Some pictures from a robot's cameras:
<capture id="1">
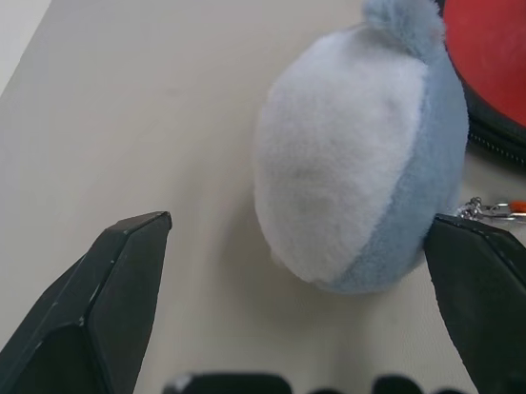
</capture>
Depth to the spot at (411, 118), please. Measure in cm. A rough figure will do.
8 cm
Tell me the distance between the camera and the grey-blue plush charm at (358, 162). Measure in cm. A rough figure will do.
9 cm
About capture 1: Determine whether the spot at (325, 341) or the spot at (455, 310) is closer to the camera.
the spot at (455, 310)
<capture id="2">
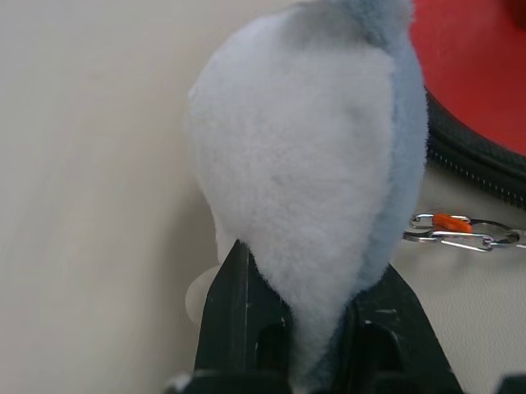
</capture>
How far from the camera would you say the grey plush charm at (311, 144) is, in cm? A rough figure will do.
6 cm
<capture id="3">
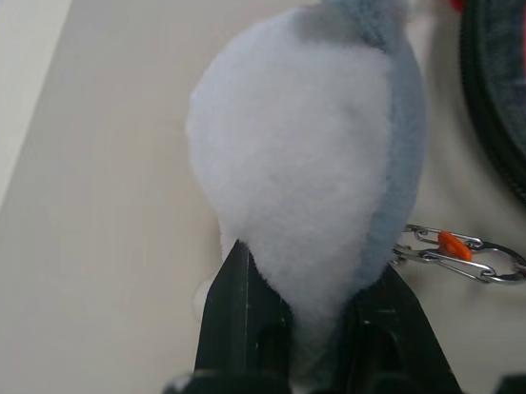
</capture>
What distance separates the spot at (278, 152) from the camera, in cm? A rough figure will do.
7 cm
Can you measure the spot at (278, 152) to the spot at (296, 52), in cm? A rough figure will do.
2 cm
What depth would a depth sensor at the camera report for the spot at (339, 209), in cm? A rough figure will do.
6 cm
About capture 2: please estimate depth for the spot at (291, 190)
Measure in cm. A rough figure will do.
6 cm
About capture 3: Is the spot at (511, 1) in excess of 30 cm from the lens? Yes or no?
no
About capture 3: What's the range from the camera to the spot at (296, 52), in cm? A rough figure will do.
7 cm
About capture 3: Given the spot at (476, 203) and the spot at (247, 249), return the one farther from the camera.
the spot at (476, 203)
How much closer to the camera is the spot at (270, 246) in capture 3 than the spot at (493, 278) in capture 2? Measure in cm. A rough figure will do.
5 cm
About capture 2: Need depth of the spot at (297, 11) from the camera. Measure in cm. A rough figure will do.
7 cm
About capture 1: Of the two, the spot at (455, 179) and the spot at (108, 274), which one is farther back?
the spot at (455, 179)
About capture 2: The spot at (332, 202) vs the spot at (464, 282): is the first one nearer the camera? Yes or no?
yes
